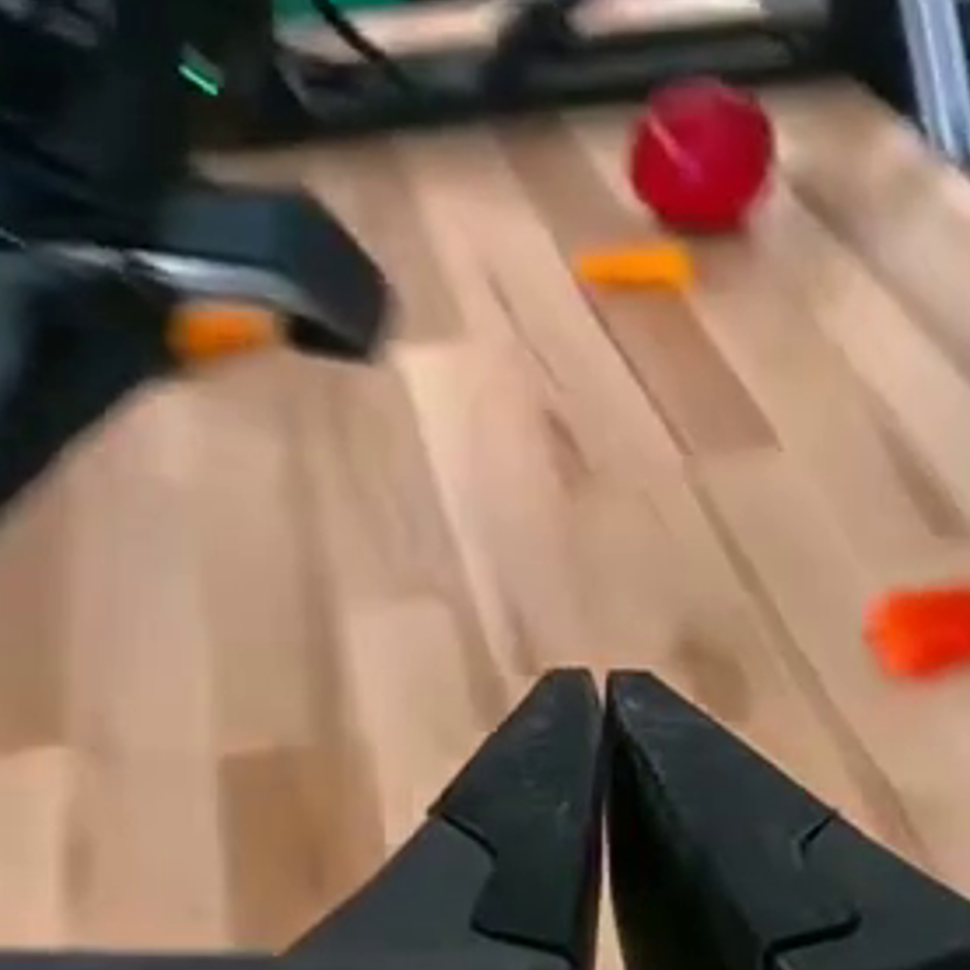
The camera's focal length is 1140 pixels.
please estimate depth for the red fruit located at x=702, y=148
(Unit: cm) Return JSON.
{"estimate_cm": 51.7}
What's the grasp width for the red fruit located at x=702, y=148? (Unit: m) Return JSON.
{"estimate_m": 0.064}
